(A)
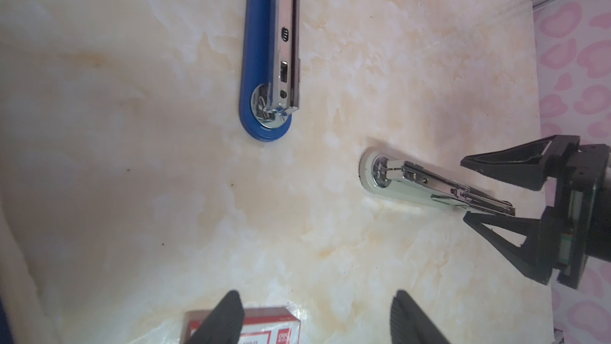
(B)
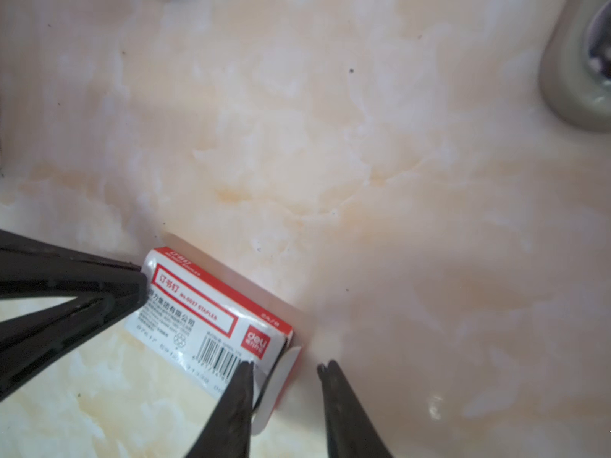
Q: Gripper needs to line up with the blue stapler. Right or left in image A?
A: left
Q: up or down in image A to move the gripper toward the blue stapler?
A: up
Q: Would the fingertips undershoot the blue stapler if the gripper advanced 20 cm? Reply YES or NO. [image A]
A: NO
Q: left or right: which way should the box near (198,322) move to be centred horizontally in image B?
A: right
